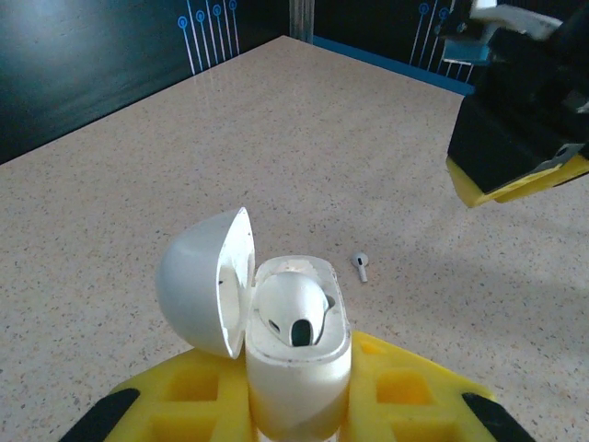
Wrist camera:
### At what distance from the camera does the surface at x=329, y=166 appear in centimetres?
I'd estimate 46.0 cm.

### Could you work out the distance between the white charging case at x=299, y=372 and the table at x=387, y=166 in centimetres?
Around 43.1 cm, point to point.

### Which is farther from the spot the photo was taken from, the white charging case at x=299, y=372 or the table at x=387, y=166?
It would be the table.

